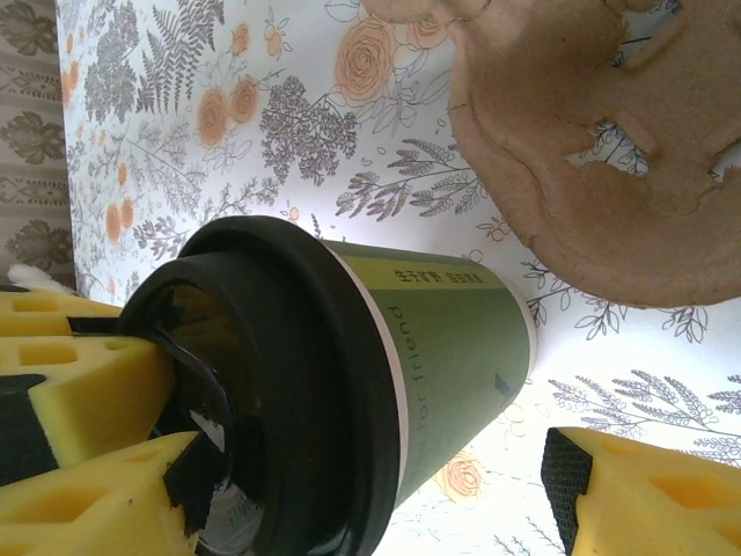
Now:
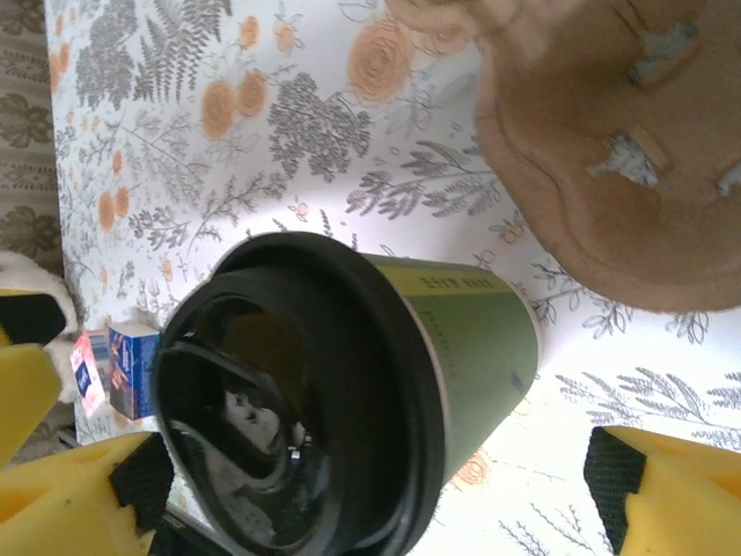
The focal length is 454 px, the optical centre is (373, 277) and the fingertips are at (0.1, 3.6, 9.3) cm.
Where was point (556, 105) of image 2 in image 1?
[536, 93]
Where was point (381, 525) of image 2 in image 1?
[333, 534]
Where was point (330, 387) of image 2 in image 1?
[267, 387]
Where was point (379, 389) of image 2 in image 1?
[324, 391]
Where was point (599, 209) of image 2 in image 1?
[580, 199]
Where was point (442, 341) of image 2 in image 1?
[408, 340]
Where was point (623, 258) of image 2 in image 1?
[606, 251]
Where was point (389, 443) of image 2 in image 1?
[335, 449]
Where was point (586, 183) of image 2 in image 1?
[566, 172]
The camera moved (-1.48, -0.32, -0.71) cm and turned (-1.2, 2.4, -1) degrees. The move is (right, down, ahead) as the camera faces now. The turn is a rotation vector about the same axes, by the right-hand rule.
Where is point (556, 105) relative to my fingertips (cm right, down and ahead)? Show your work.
Same point in image 1: (536, 93)
Lens distortion: small
Without the rotation = (536, 93) rotated by (1.2, -2.4, 1) degrees = (519, 87)
Parallax in x = 519 - 556 = -37 px
Pixels from centre = 519 - 373 = 146 px
Depth = (focal length · move right - pixels from centre · move ahead) / parallax = (454 · (-1.48) - 146 · (-0.71)) / (-37) = (-671.92 - (-103.66)) / (-37) = -568.26 / (-37) = 15.4 cm
Right of the camera = (x - centre x) · depth / focal length = (556 - 373) · 15.4 / 454 = 6.2 cm
Down from the camera = (y - centre y) · depth / focal length = (105 - 277) · 15.4 / 454 = -5.8 cm
Offset = (right, down, depth) - fingertips = (6.2, -5.8, 15.4) - (0.1, 3.6, 9.3) = (6.1, -9.4, 6.1) cm
Between the fingers? no
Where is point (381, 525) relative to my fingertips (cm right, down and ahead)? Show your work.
Same point in image 1: (333, 534)
Lens distortion: small
Without the rotation = (333, 534) rotated by (1.2, -2.4, 1) degrees = (310, 522)
Parallax in x = 310 - 381 = -71 px
Pixels from centre = 310 - 373 = -63 px
Depth = (focal length · move right - pixels from centre · move ahead) / parallax = (454 · (-1.48) - (-63) · (-0.71)) / (-71) = (-671.92 - 44.73) / (-71) = -716.65 / (-71) = 10.1 cm
Right of the camera = (x - centre x) · depth / focal length = (381 - 373) · 10.1 / 454 = 0.2 cm
Down from the camera = (y - centre y) · depth / focal length = (525 - 277) · 10.1 / 454 = 5.5 cm
Offset = (right, down, depth) - fingertips = (0.2, 5.5, 10.1) - (0.1, 3.6, 9.3) = (0.1, 1.9, 0.8) cm
Between the fingers? no
